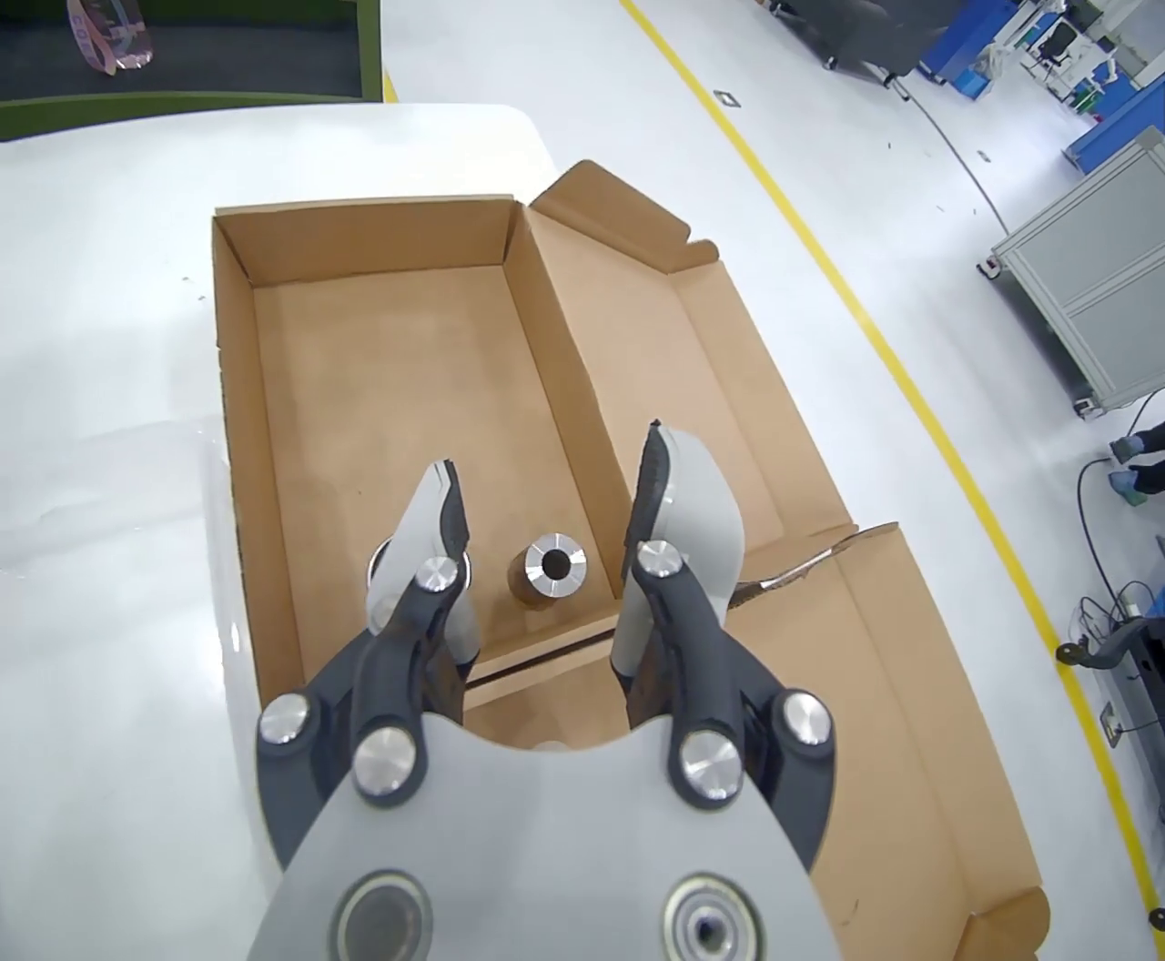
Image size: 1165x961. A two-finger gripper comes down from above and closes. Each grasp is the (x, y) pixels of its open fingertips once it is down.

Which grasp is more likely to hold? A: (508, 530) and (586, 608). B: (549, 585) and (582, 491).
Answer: A

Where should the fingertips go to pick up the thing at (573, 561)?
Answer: [[522, 533], [569, 612]]

